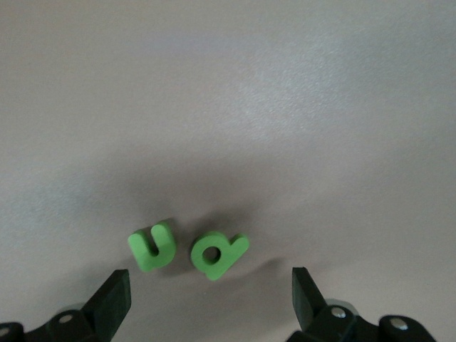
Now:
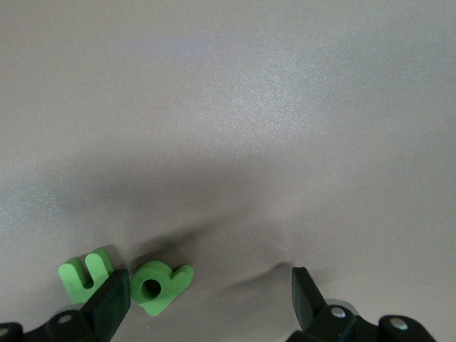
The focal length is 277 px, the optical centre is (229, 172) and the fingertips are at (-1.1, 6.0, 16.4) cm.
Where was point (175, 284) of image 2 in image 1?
[234, 249]
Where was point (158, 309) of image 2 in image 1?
[218, 273]
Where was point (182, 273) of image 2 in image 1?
[241, 238]
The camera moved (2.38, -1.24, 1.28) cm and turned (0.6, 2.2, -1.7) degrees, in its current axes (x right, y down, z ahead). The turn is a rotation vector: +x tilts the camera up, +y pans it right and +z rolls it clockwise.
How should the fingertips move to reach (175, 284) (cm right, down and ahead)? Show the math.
In image 1: (234, 249)
Lens distortion: small
With the camera's turn undone = (234, 249) rotated by (-0.6, -2.2, 1.7) degrees = (221, 252)
Disparity in x = 221 - 175 = 46 px
Pixels from centre = 221 - 229 = -8 px
Depth = (focal length · move right - pixels from centre · move ahead) / disparity = (277 · 2.38 - (-8) · 1.28) / 46 = (659.26 - (-10.24)) / 46 = 669.5 / 46 = 14.6 cm
Right of the camera = (x - centre x) · depth / focal length = (175 - 229) · 14.6 / 277 = -2.8 cm
Down from the camera = (y - centre y) · depth / focal length = (284 - 172) · 14.6 / 277 = 5.9 cm
Offset = (right, down, depth) - fingertips = (-2.8, 5.9, 14.6) - (-1.1, 6.0, 16.4) = (-1.7, -0.1, -1.8) cm
Between the fingers? yes
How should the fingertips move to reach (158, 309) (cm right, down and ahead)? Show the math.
In image 1: (218, 273)
Lens distortion: small
With the camera's turn undone = (218, 273) rotated by (-0.6, -2.2, 1.7) degrees = (204, 276)
Disparity in x = 204 - 158 = 46 px
Pixels from centre = 204 - 229 = -25 px
Depth = (focal length · move right - pixels from centre · move ahead) / disparity = (277 · 2.38 - (-25) · 1.28) / 46 = (659.26 - (-32)) / 46 = 691.26 / 46 = 15.0 cm
Right of the camera = (x - centre x) · depth / focal length = (158 - 229) · 15.0 / 277 = -3.8 cm
Down from the camera = (y - centre y) · depth / focal length = (309 - 172) · 15.0 / 277 = 7.4 cm
Offset = (right, down, depth) - fingertips = (-3.8, 7.4, 15.0) - (-1.1, 6.0, 16.4) = (-2.7, 1.4, -1.4) cm
Between the fingers? maybe
